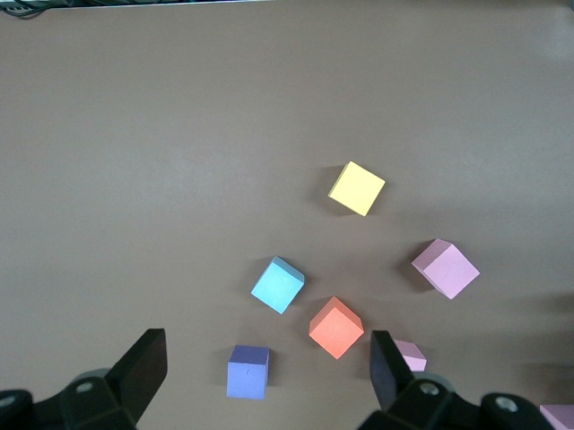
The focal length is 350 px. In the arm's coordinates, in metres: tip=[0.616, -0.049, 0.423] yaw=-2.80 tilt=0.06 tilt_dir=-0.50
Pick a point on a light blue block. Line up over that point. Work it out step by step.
Light blue block: at (282, 281)
Spot straight below the gripper: (295, 245)
Gap right in the image ~ -0.020 m
Gap up in the image ~ -0.049 m
Image right, in the arm's axes = (cos(yaw), sin(yaw)) = (cos(-2.80), sin(-2.80)) = (-0.942, -0.335)
Image up, in the arm's axes = (-sin(yaw), cos(yaw)) = (0.335, -0.942)
Move = gap right * image right + gap up * image up = -0.020 * (-0.942, -0.335) + (-0.049) * (0.335, -0.942) = (0.002, 0.053) m
Target = tip + move = (0.616, -0.049) + (0.002, 0.053) = (0.618, 0.004) m
Length of the move = sqrt(0.002**2 + 0.053**2) = 0.053 m
Lined up to begin with (within 0.02 m)? 0.053 >= 0.02, so no
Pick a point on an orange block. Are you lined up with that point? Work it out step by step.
Orange block: at (335, 327)
Spot straight below the gripper: (295, 245)
Gap right in the image ~ 0.062 m
Gap up in the image ~ -0.122 m
Image right, in the arm's axes = (cos(yaw), sin(yaw)) = (cos(-2.80), sin(-2.80)) = (-0.942, -0.335)
Image up, in the arm's axes = (-sin(yaw), cos(yaw)) = (0.335, -0.942)
Move = gap right * image right + gap up * image up = 0.062 * (-0.942, -0.335) + (-0.122) * (0.335, -0.942) = (-0.099, 0.094) m
Target = tip + move = (0.616, -0.049) + (-0.099, 0.094) = (0.517, 0.045) m
Length of the move = sqrt((-0.099)**2 + 0.094**2) = 0.137 m
Lined up (within 0.02 m)? 0.137 >= 0.02, so no
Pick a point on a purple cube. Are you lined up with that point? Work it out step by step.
Purple cube: at (247, 366)
Spot straight below the gripper: (295, 245)
Gap right in the image ~ -0.077 m
Gap up in the image ~ -0.188 m
Image right, in the arm's axes = (cos(yaw), sin(yaw)) = (cos(-2.80), sin(-2.80)) = (-0.942, -0.335)
Image up, in the arm's axes = (-sin(yaw), cos(yaw)) = (0.335, -0.942)
Move = gap right * image right + gap up * image up = -0.077 * (-0.942, -0.335) + (-0.188) * (0.335, -0.942) = (0.010, 0.203) m
Target = tip + move = (0.616, -0.049) + (0.010, 0.203) = (0.626, 0.154) m
Length of the move = sqrt(0.010**2 + 0.203**2) = 0.203 m
Lined up (within 0.02 m)? 0.203 >= 0.02, so no
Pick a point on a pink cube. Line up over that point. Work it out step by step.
Pink cube: at (441, 263)
Spot straight below the gripper: (295, 245)
Gap right in the image ~ 0.222 m
Gap up in the image ~ -0.025 m
Image right, in the arm's axes = (cos(yaw), sin(yaw)) = (cos(-2.80), sin(-2.80)) = (-0.942, -0.335)
Image up, in the arm's axes = (-sin(yaw), cos(yaw)) = (0.335, -0.942)
Move = gap right * image right + gap up * image up = 0.222 * (-0.942, -0.335) + (-0.025) * (0.335, -0.942) = (-0.217, -0.051) m
Target = tip + move = (0.616, -0.049) + (-0.217, -0.051) = (0.399, -0.100) m
Length of the move = sqrt((-0.217)**2 + (-0.051)**2) = 0.223 m
Lined up to begin with (within 0.02 m)? 0.223 >= 0.02, so no
